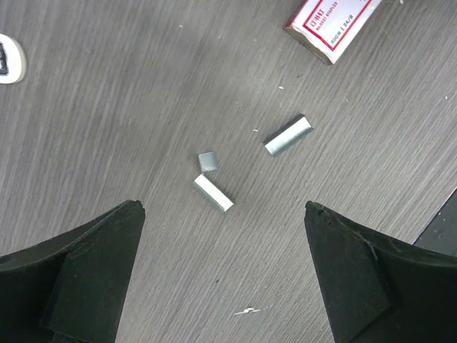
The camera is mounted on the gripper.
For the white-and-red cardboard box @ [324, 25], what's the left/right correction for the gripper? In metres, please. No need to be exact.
right: 0.06

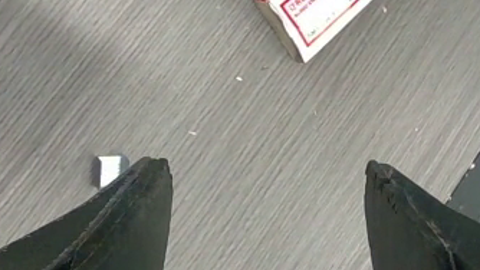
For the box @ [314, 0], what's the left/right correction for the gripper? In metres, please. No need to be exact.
right: 0.02

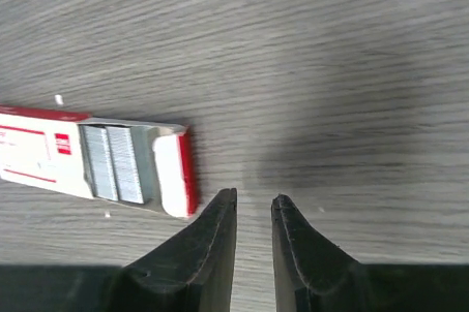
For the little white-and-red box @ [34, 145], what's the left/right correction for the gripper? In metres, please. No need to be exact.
left: 0.11

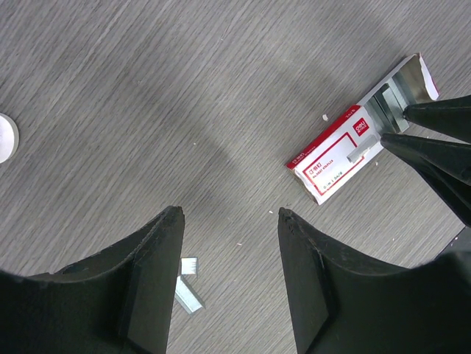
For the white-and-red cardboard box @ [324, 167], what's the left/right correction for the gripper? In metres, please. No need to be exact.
right: 0.07

